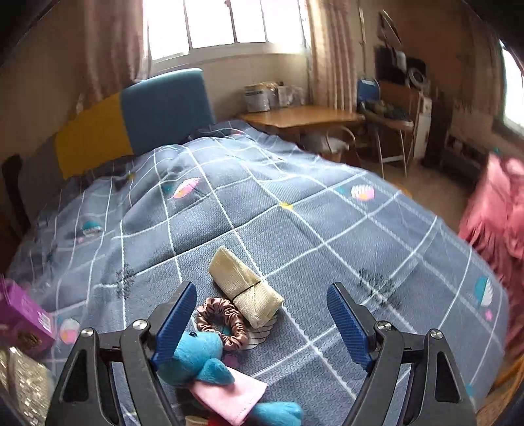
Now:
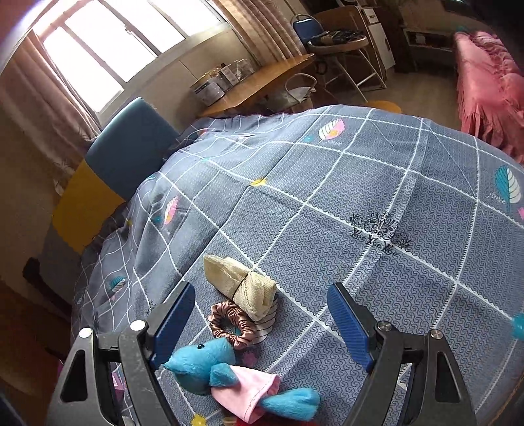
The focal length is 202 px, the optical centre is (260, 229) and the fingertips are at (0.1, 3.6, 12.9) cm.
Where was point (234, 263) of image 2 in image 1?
[246, 267]
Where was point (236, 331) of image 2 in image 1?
[225, 331]
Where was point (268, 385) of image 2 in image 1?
[261, 392]
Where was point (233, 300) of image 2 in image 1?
[234, 301]
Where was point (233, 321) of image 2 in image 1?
[227, 320]
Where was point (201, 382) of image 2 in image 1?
[186, 373]
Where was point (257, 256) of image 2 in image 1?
[267, 270]
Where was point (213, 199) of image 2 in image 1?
[236, 199]
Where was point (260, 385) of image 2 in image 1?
[254, 391]
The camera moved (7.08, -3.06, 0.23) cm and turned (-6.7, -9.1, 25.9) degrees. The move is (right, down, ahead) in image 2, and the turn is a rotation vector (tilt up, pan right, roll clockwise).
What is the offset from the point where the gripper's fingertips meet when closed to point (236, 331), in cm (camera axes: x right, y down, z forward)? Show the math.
Same point in image 1: (225, 331)
Lens distortion: noticeable, but triangulation still works here
Corrected for the turn = (225, 331) rotated by (6.7, 9.1, -25.9) degrees = (298, 302)
Parallax in x = 298 - 236 = 62 px
Pixels from centre = 298 - 260 = 38 px
Depth = (focal length * move right - pixels from centre * move ahead) / parallax = (202 * 7.08 - 38 * 0.23) / 62 = (1430.16 - 8.74) / 62 = 1421.42 / 62 = 22.9 cm
Right of the camera ≈ -3.0 cm
Down from the camera ≈ 12.8 cm
Offset = (right, down, depth) - fingertips = (-3.0, 12.8, 22.9) - (0.1, 3.6, 12.9) = (-3.1, 9.2, 10.0) cm
Between the fingers? no
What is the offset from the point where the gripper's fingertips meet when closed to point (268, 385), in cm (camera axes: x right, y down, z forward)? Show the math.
Same point in image 1: (261, 392)
Lens distortion: too large to triangulate
Depth by eye ≈ 13.4 cm
Right of the camera ≈ 0.6 cm
Down from the camera ≈ 13.3 cm
Offset = (right, down, depth) - fingertips = (0.6, 13.3, 13.4) - (0.1, 3.6, 12.9) = (0.5, 9.7, 0.5) cm
Between the fingers? no
